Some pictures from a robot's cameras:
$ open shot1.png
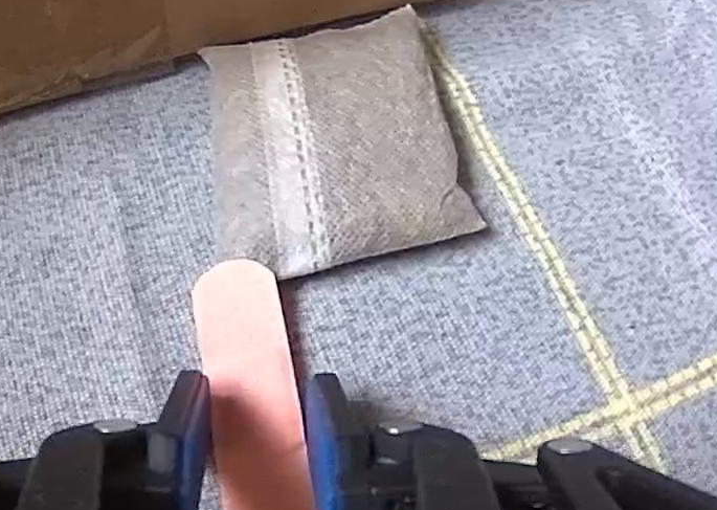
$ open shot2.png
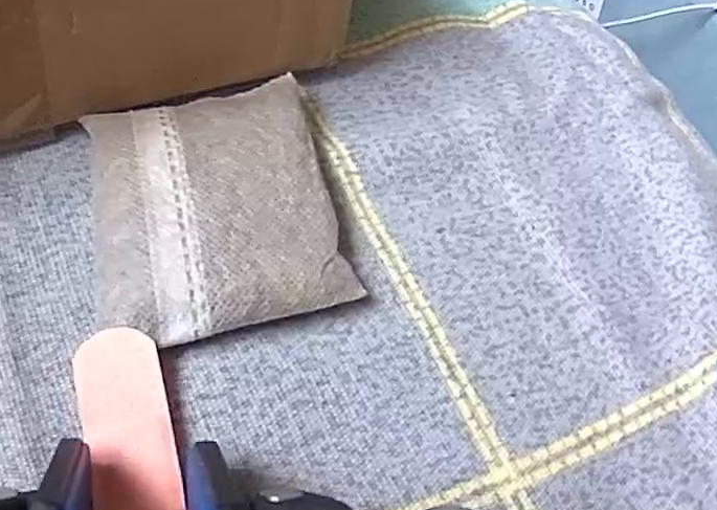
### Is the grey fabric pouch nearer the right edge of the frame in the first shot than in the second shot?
yes

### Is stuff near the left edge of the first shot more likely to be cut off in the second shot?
yes

